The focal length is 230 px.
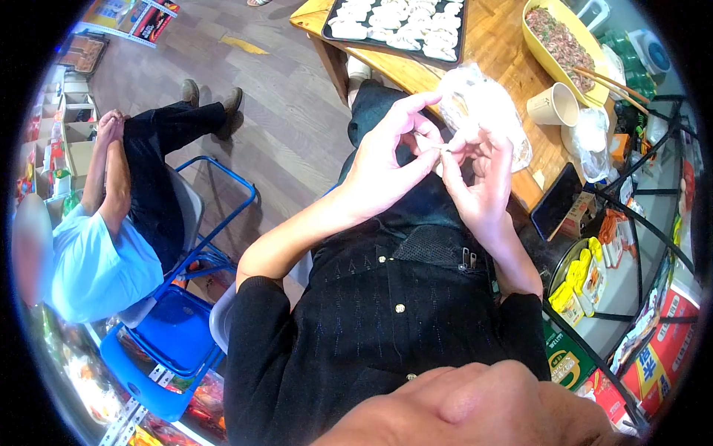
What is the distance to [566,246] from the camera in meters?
0.70

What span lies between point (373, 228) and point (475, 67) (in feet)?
1.13

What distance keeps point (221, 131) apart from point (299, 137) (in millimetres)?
433

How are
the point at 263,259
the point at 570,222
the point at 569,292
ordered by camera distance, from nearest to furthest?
the point at 263,259 < the point at 569,292 < the point at 570,222

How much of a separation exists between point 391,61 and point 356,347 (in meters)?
0.40

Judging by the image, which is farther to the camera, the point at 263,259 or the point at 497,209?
the point at 263,259

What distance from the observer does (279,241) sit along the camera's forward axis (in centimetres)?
28.7

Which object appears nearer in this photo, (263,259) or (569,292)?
(263,259)

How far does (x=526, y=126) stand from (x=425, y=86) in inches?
7.92

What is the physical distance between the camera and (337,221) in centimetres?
25.0

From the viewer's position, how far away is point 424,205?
38.2 centimetres

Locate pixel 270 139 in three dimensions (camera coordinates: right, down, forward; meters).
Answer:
(-0.424, -0.408, 0.941)

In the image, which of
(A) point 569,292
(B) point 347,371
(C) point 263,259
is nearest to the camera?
(B) point 347,371

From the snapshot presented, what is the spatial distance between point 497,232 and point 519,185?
0.597 ft

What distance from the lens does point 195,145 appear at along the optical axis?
3.112 ft

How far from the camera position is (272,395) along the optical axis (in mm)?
164

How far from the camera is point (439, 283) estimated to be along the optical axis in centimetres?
28.7

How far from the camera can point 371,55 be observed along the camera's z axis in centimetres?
29.0

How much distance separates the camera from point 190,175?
0.97 meters

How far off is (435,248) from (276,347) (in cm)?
26.6

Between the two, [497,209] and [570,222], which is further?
[570,222]

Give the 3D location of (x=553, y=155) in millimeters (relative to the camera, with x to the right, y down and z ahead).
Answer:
(372, -138, 309)

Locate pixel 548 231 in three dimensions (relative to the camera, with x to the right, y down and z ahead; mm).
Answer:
(372, 9, 344)
